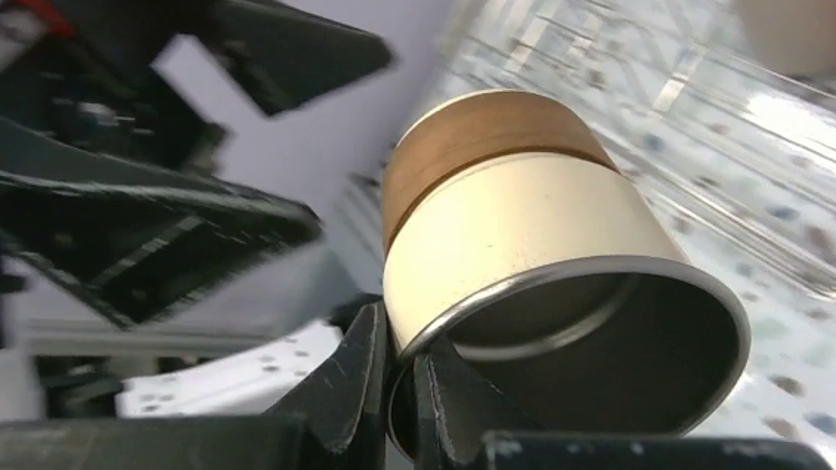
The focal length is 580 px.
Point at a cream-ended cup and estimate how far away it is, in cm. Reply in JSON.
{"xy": [528, 254], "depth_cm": 10.4}
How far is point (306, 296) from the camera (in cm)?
85.0
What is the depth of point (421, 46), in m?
0.728
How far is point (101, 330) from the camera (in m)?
0.712
